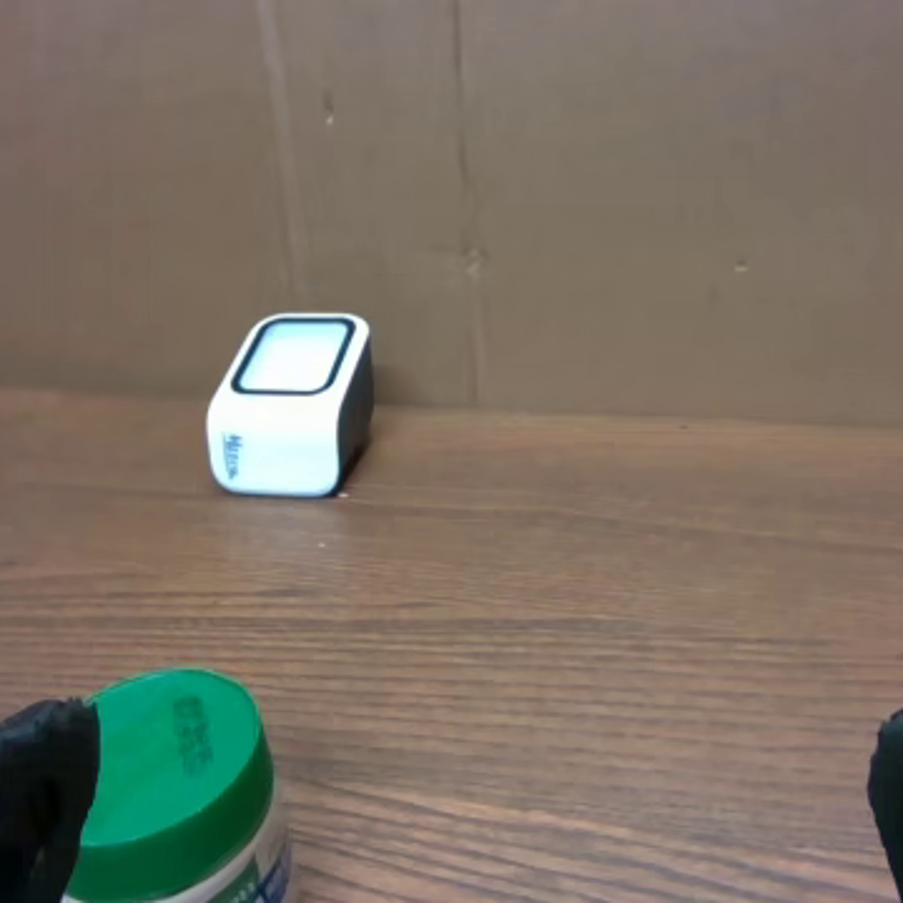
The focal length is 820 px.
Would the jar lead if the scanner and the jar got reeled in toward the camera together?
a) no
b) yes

b) yes

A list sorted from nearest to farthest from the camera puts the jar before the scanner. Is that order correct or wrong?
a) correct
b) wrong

a) correct

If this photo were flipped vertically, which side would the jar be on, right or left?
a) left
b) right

a) left

